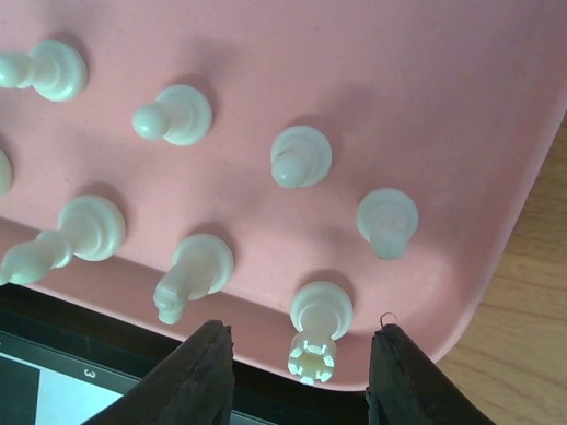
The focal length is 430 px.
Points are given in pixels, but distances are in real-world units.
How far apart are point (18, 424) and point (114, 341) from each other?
4.8 cm

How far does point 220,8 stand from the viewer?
0.106 meters

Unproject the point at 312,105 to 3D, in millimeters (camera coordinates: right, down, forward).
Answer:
(8, -28, 109)

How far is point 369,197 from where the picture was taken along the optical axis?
11.0 cm

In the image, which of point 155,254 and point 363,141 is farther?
point 155,254

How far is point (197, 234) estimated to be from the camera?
0.125 metres

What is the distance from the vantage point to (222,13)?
0.107 metres

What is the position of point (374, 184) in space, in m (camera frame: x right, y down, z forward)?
(0.024, -0.008, 0.112)

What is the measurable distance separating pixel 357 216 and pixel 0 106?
10.8 centimetres

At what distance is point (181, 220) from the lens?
0.126m

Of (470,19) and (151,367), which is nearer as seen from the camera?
(470,19)

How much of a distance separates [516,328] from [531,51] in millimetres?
75

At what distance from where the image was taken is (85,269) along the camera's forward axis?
13.1 cm

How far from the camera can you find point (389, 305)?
12.2 centimetres

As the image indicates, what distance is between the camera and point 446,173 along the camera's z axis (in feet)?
0.354

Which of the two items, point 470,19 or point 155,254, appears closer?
point 470,19

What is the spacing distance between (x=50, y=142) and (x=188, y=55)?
5.0 cm

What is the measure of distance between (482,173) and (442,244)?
0.070ft

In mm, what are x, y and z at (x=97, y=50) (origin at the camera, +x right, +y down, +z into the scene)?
(-50, -44, 116)

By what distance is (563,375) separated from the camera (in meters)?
0.121
